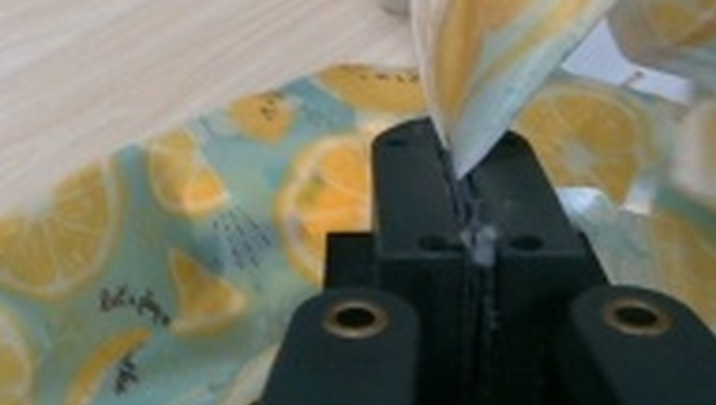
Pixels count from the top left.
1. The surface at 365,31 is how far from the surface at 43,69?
15.4cm
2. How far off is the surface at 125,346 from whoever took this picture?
26.8cm
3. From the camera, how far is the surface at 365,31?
40.4cm
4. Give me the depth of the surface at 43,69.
37.7cm
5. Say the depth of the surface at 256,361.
27.0cm
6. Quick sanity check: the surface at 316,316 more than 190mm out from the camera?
No
